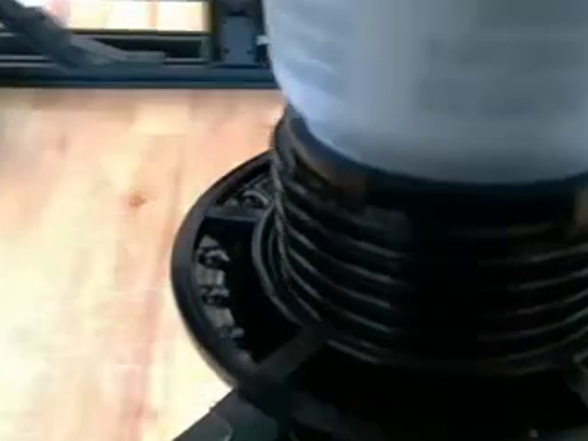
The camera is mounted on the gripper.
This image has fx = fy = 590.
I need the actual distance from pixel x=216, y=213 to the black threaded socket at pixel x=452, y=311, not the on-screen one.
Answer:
It comes to 0.037 m.
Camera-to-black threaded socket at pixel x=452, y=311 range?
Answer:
Approximately 0.061 m.
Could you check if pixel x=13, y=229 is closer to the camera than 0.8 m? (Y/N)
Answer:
Y
